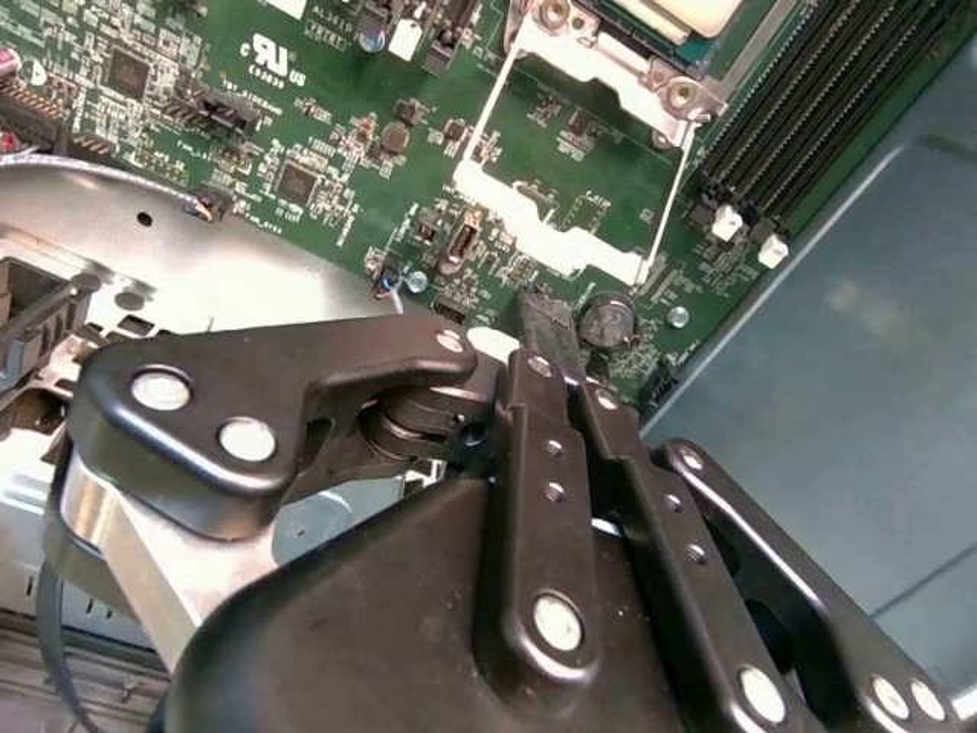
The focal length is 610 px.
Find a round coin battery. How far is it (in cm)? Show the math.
Location: (611, 318)
Edge pixels: (603, 348), (609, 292)
Span in the image = sqrt((609 - 603)^2 + (348 - 292)^2) = 56 px
Real span ≈ 2.2 cm
Depth = focal length * real span / span in the image = 610 * 2.2 / 56 = 24.0 cm
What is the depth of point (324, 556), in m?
0.07
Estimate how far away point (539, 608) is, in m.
0.06
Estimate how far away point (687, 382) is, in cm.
24.3
